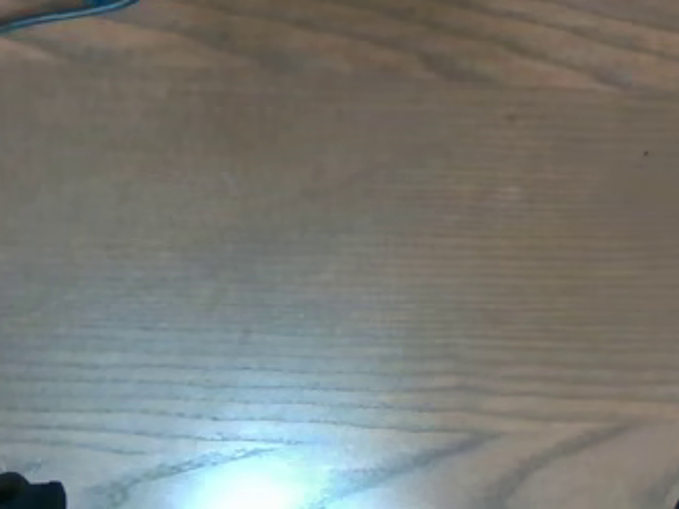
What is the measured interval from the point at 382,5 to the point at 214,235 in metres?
0.136

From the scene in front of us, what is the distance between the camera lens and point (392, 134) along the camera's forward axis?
327mm

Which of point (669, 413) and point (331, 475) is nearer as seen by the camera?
point (331, 475)

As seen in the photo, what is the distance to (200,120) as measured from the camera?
31.3 cm

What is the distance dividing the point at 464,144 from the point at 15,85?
207mm

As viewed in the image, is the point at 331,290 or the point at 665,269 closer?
the point at 331,290

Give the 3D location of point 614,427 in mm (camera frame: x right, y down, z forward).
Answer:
(151, 95, 354)

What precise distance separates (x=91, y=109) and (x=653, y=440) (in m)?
0.335

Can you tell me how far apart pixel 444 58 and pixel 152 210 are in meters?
0.158

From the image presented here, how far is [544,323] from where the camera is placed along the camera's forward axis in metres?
0.344

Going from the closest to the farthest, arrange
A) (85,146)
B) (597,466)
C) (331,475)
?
(85,146)
(331,475)
(597,466)

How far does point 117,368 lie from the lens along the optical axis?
1.025 ft

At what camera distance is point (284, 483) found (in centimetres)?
32.7

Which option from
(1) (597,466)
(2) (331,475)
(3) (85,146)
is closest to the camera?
(3) (85,146)

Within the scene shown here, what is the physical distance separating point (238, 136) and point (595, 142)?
18.3 cm

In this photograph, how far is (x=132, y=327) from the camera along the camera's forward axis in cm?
31.3

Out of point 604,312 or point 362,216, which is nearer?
point 362,216

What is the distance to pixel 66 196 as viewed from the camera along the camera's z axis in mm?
305

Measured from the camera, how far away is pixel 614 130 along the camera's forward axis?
345 millimetres

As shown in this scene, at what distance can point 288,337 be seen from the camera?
1.063ft

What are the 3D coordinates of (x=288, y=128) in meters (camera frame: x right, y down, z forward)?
(-0.024, -0.059, 0.319)

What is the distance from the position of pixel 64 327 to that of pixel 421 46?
21.4 centimetres

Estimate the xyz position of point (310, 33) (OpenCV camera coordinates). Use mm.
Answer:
(-13, -104, 319)
